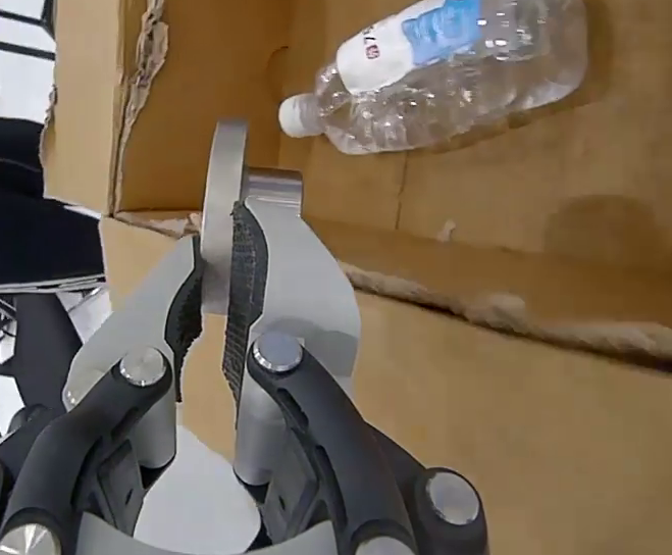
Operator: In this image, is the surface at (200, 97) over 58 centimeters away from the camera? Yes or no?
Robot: No.
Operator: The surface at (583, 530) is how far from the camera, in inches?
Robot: Approx. 7.6 inches.
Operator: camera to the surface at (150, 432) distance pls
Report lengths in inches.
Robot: Approx. 3.1 inches.
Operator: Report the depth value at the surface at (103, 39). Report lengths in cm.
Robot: Approx. 30.2 centimeters.
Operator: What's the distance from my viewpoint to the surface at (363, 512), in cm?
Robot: Approx. 7.0 centimeters.
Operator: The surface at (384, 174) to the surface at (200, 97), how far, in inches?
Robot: Approx. 5.9 inches.
